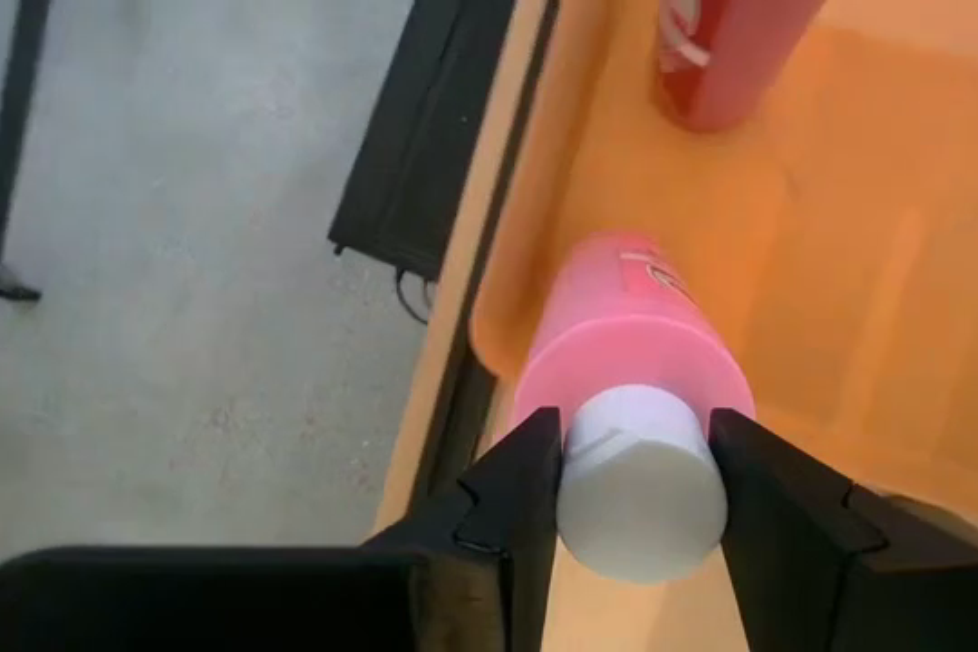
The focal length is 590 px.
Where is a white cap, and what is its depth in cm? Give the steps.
Pixel: (642, 489)
Edges: (631, 579), (659, 387)
Size in the image = sqrt((659 - 631)**2 + (579 - 387)**2) = 194 px
Real size ~ 3.1 cm
Depth = focal length * real size / size in the image = 590 * 3.1 / 194 = 9.4 cm
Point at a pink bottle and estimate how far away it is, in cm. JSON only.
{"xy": [631, 364], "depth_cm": 11.3}
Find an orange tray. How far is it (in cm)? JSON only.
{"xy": [901, 229], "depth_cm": 24.8}
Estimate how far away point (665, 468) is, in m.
0.088
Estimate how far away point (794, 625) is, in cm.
7.1
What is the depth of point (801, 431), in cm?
25.5
